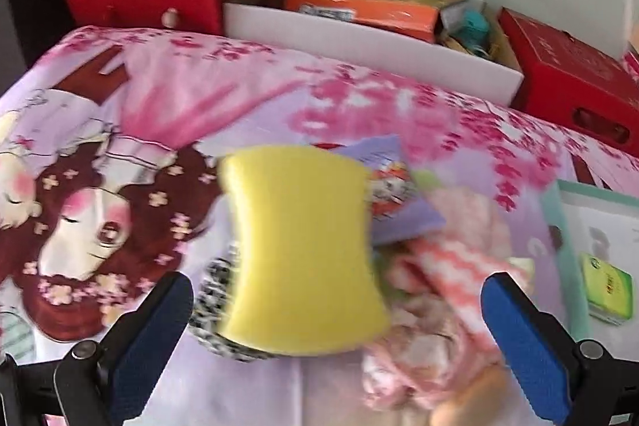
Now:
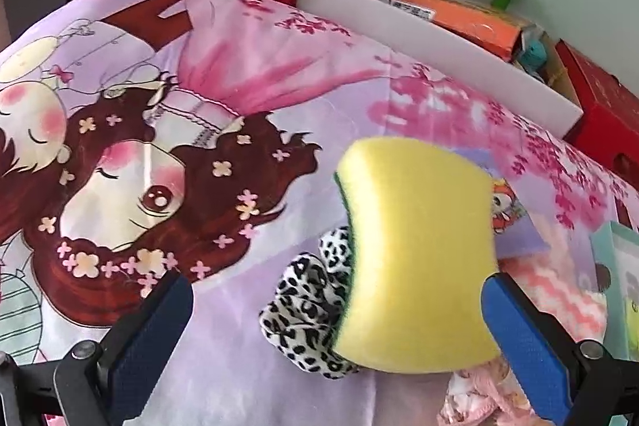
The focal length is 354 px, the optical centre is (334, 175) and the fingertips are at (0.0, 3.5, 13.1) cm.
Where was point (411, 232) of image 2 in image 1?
[281, 230]
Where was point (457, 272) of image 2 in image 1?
[329, 260]
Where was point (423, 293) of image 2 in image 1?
[297, 282]
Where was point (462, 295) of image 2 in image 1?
[336, 281]
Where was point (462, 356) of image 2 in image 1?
[344, 334]
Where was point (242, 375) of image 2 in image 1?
[183, 366]
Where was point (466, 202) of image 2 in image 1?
[336, 193]
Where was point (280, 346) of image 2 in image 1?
[194, 336]
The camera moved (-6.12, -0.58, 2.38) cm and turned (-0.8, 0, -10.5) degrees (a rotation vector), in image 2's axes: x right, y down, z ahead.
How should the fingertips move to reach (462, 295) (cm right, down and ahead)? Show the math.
Same point in image 1: (336, 281)
Lens distortion: too large to triangulate
Estimated depth ≈ 12.4 cm
Right of the camera ≈ 4.9 cm
Down from the camera ≈ 4.6 cm
Offset = (right, down, depth) − fingertips = (4.9, 4.6, 12.4) − (0.0, 3.5, 13.1) = (4.9, 1.1, -0.7) cm
Would the fingertips close on that exact spot? maybe
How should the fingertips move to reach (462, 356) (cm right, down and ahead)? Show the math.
Same point in image 1: (344, 334)
Lens distortion: too large to triangulate
Estimated depth ≈ 12.3 cm
Right of the camera ≈ 5.2 cm
Down from the camera ≈ 7.3 cm
Offset = (right, down, depth) − fingertips = (5.2, 7.3, 12.3) − (0.0, 3.5, 13.1) = (5.2, 3.8, -0.8) cm
Would the fingertips close on that exact spot? no
